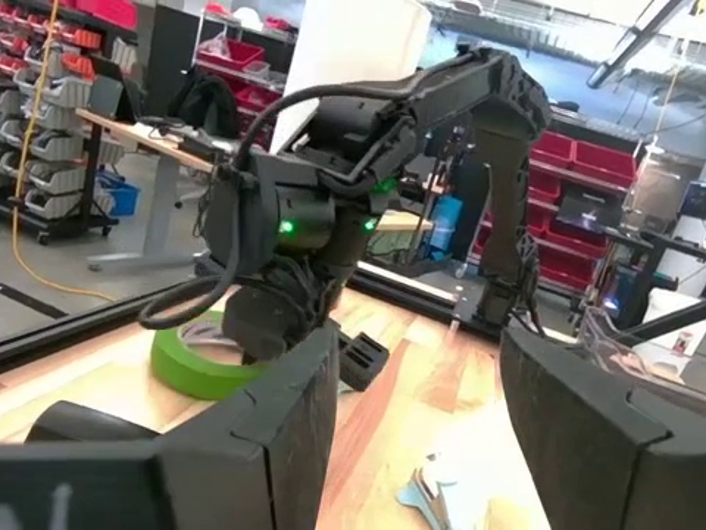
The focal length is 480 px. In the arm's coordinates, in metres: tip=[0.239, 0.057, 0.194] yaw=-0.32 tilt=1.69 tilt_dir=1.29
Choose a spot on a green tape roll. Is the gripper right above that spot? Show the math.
Green tape roll: pixel (205, 380)
Spot straight below the gripper: below the image
Error right in the image ≈ -0.109 m
Error up in the image ≈ 0.269 m
Image right, in the arm's axes = (cos(yaw), sin(yaw)) = (cos(-0.32), sin(-0.32)) = (0.949, -0.315)
Image up, in the arm's axes = (-sin(yaw), cos(yaw)) = (0.315, 0.949)
Move = error right * image right + error up * image up = -0.109 * (0.949, -0.315) + 0.269 * (0.315, 0.949) = (-0.019, 0.290) m
New position = tip + move = (0.239, 0.057) + (-0.019, 0.290) = (0.220, 0.347) m
Distance to move = sqrt((-0.019)^2 + 0.290^2) = 0.291 m
Lined up (within 0.02 m)? 0.291 >= 0.02, so no
